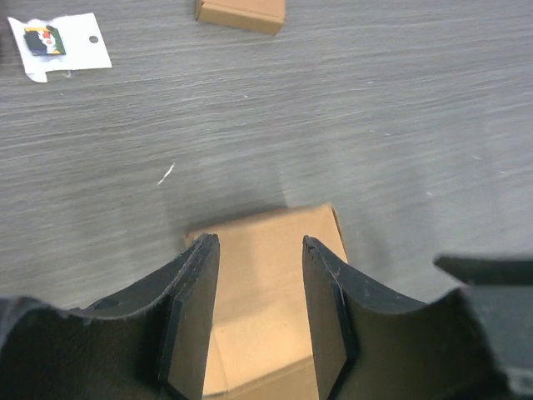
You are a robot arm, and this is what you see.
right shift needed to reach the small white tag? Write 1 for yes and 0 for no.
Answer: 0
Determine if the end effector, advanced 20 in along its pointing direction, would still be short of the small white tag. Write 1 for yes and 0 for no.
Answer: 0
Measure the gap from the fingertips to the box at (258, 16). Measure in inches. Reply in plain English.
Answer: The box at (258, 16) is 10.1 in away.
